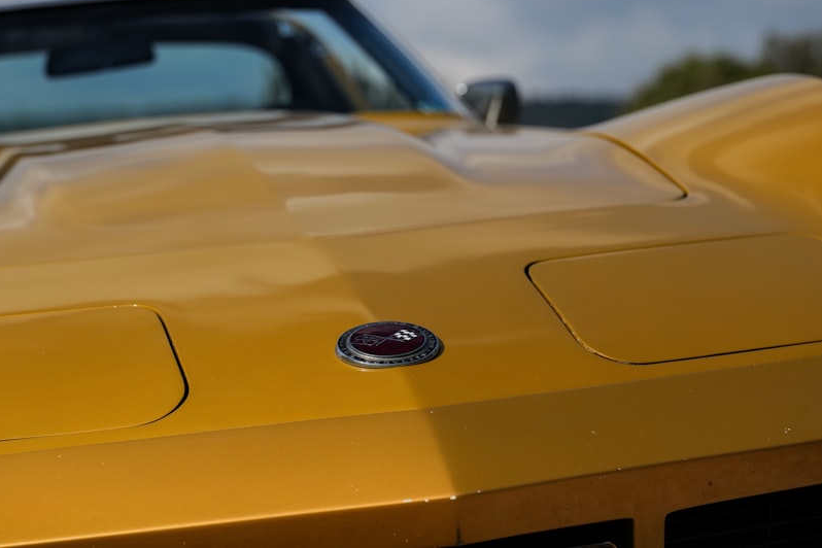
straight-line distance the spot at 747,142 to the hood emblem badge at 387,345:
2.1 feet
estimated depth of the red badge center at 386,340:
4.8 feet
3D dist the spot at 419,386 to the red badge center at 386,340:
0.2 feet
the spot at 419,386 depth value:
4.6 feet
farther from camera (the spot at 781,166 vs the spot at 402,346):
The spot at 781,166
